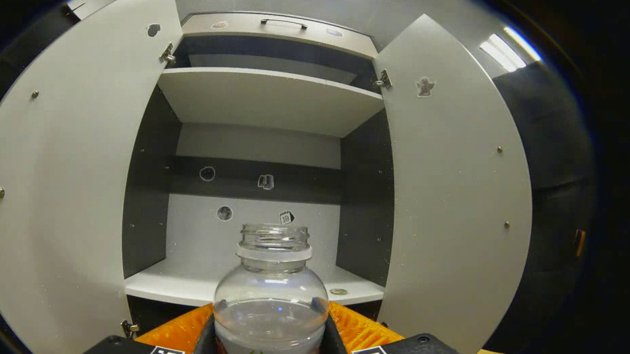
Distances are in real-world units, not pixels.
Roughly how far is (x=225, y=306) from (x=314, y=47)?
1.774 feet

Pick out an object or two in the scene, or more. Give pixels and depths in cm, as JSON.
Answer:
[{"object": "bottle", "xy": [271, 327], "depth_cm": 7.0}, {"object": "cabinet", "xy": [258, 100], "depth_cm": 43.2}]

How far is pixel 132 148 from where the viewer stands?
0.239 m

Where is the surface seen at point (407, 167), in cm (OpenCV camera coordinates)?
(15.5, -2.3, 34.2)

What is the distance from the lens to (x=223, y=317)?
0.073 metres

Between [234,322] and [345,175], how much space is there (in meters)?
0.538

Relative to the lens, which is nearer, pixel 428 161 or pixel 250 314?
pixel 250 314

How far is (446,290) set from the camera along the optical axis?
8.25 inches

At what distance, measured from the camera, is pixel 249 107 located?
46.2 cm

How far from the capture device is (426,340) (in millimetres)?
61

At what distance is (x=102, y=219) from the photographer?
16.2 centimetres

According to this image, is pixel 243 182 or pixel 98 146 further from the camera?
pixel 243 182

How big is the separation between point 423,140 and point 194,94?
0.437 metres

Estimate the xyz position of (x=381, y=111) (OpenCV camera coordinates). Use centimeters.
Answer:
(15.0, -16.5, 44.9)

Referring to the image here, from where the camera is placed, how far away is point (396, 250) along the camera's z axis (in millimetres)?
330

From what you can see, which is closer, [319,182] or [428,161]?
[428,161]

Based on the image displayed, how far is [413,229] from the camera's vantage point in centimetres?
30.7

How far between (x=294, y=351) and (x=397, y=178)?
345 mm
